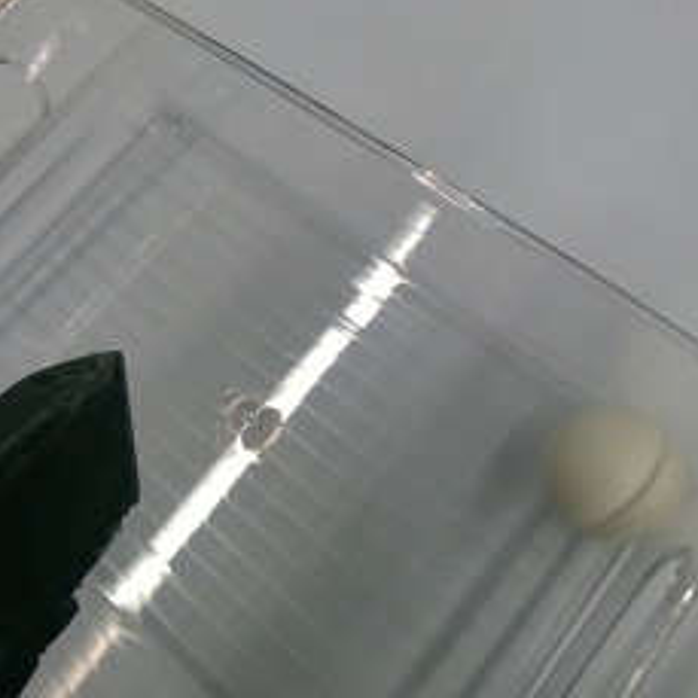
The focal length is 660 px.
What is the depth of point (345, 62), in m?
0.28
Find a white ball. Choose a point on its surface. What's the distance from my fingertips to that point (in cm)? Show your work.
Where the fingertips would meet: at (459, 370), depth ≈ 11.2 cm
White ball: at (617, 473), depth ≈ 17.5 cm
Ahead = object depth − fingertip depth = 17.5 − 11.2 = 6.3 cm
Right of the fingertips ≈ 4.8 cm
Down from the fingertips ≈ 3.1 cm
Distance = √(ahead² + right² + down²) = √(6.3² + 4.8² + 3.1²) = 8.5 cm
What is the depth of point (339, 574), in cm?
21.3
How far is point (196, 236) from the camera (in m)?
0.26
